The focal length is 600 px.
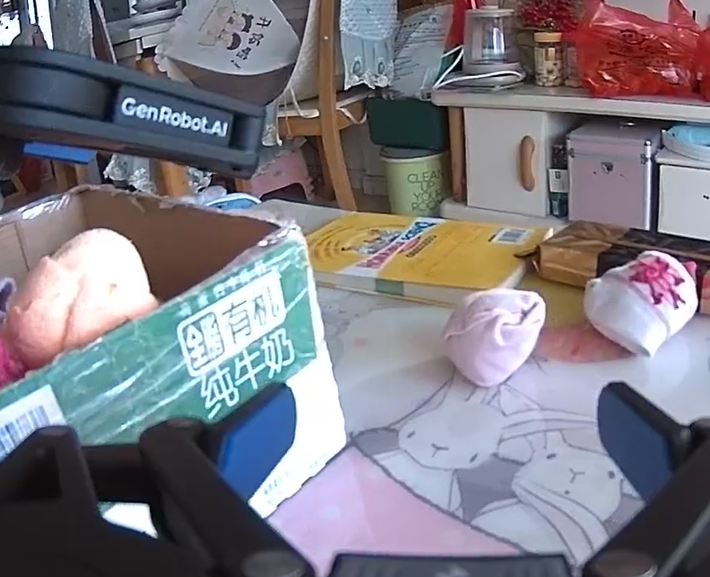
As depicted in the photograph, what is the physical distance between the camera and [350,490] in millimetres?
311

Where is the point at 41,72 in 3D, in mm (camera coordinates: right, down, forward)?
(-77, -49, 122)

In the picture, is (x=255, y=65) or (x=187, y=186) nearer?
(x=255, y=65)

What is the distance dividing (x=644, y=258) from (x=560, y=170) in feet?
3.735

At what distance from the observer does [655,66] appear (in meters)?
1.135

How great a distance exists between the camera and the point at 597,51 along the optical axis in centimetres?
121.3

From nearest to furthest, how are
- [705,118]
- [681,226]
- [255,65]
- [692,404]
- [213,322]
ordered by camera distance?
1. [213,322]
2. [692,404]
3. [705,118]
4. [681,226]
5. [255,65]

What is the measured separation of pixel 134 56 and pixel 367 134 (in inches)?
32.50

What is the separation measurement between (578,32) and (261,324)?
1.297m

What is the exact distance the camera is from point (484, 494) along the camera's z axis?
0.290m

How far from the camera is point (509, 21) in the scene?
1448mm

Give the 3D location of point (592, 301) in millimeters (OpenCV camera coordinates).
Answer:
(161, 10, 385)

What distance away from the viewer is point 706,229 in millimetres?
1193

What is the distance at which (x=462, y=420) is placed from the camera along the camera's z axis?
34.7 centimetres

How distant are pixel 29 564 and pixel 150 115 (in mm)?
118

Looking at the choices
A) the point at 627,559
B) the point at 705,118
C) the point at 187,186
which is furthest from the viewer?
the point at 187,186

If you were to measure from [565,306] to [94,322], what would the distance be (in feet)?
1.126

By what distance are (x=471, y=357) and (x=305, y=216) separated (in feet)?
1.392

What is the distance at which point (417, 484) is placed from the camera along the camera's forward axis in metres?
0.305

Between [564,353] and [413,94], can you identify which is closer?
[564,353]

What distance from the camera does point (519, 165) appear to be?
1.499 m

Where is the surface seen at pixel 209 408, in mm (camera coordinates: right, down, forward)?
(-65, 53, 258)
